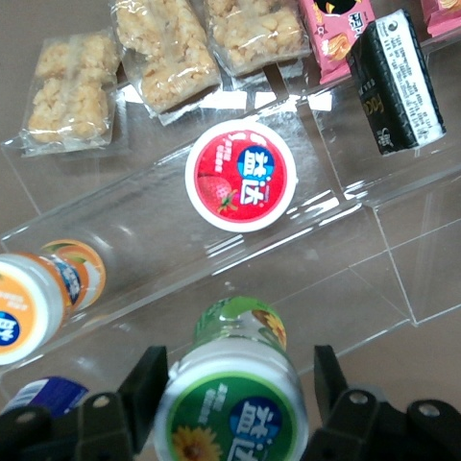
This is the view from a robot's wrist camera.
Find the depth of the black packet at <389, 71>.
About 20.5 cm from the camera.

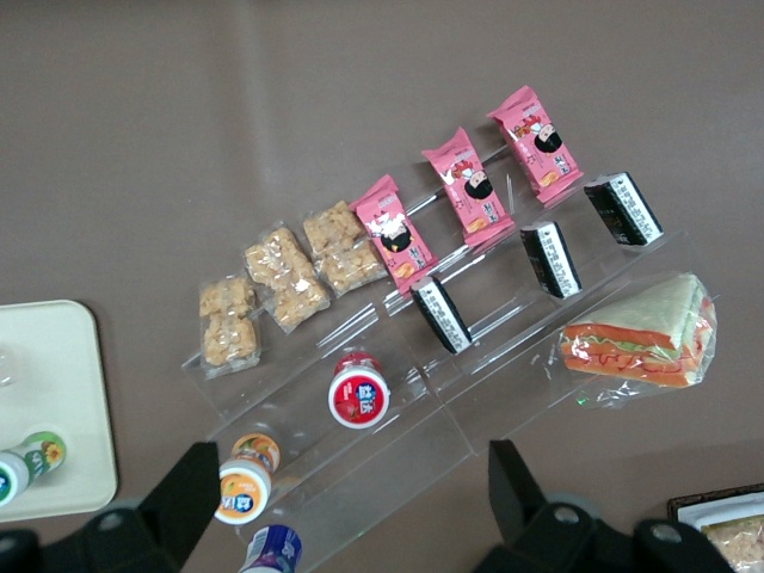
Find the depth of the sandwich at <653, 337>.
About 35.1 cm from the camera.

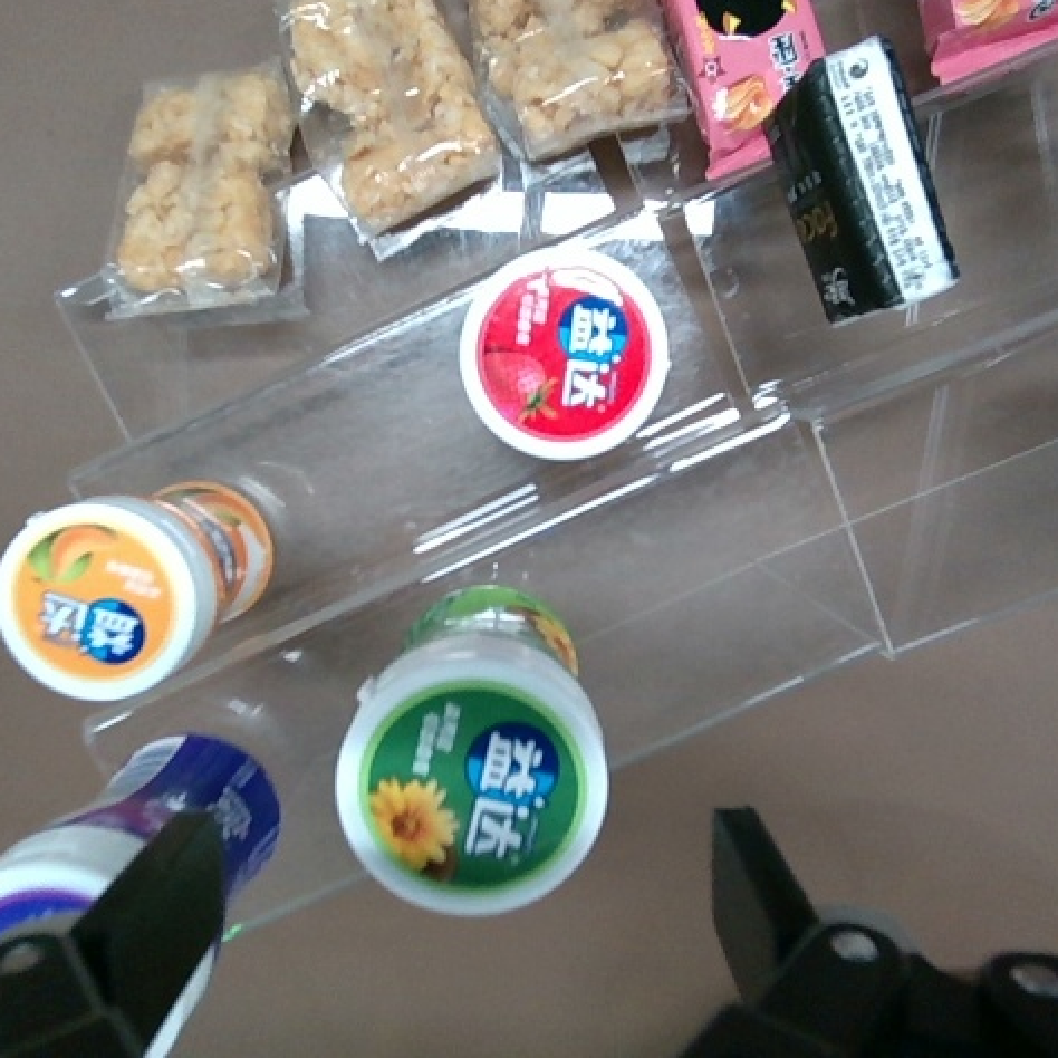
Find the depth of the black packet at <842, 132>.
About 24.4 cm from the camera.

